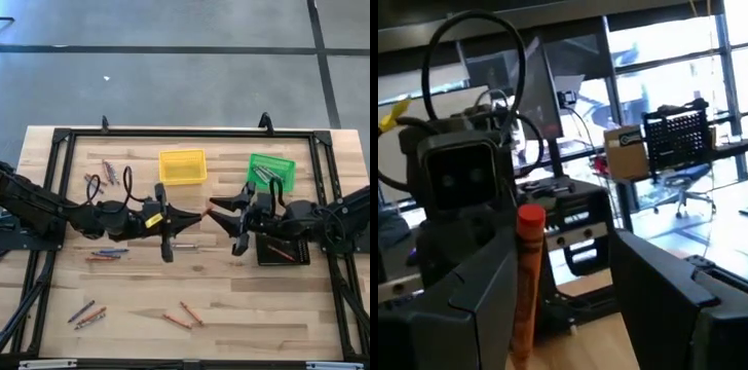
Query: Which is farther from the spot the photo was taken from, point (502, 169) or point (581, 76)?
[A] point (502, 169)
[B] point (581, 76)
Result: B
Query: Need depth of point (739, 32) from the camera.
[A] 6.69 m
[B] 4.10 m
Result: B
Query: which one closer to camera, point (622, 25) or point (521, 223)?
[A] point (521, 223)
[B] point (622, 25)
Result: A
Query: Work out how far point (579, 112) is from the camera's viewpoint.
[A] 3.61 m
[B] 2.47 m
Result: A
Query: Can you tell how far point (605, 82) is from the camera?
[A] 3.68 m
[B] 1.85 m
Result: A
